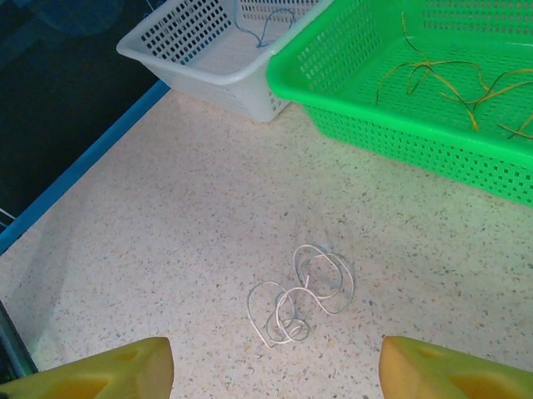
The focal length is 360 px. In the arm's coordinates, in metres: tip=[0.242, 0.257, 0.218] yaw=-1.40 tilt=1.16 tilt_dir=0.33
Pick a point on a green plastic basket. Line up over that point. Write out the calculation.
Green plastic basket: pixel (333, 66)
Spot straight below the gripper: below the picture
Offset right in the picture ≈ 0.025 m
Offset up in the picture ≈ 0.392 m
Picture right, in the arm's axes = (cos(yaw), sin(yaw)) = (cos(-1.40), sin(-1.40)) = (0.170, -0.985)
Picture up, in the arm's axes = (-sin(yaw), cos(yaw)) = (0.985, 0.170)
Move = offset right × picture right + offset up × picture up = 0.025 × (0.170, -0.985) + 0.392 × (0.985, 0.170) = (0.390, 0.042) m
Goal = tip + move = (0.242, 0.257) + (0.390, 0.042) = (0.632, 0.299) m
Distance to move = √(0.390² + 0.042²) = 0.392 m
Lined up before moving (within 0.02 m)? 0.392 ≥ 0.02, so no
